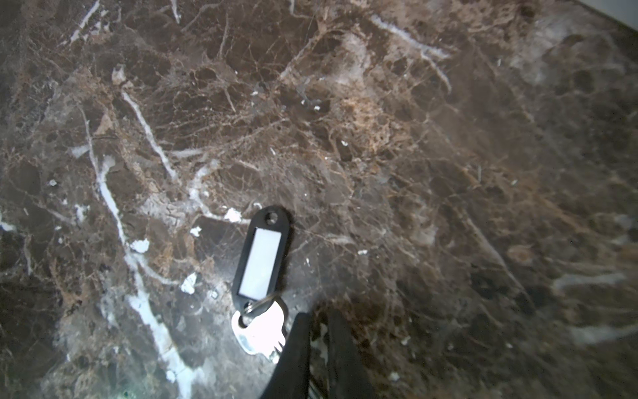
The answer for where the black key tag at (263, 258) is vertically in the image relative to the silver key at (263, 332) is up.
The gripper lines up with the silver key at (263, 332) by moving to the left.
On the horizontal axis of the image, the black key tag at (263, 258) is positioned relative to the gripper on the left.
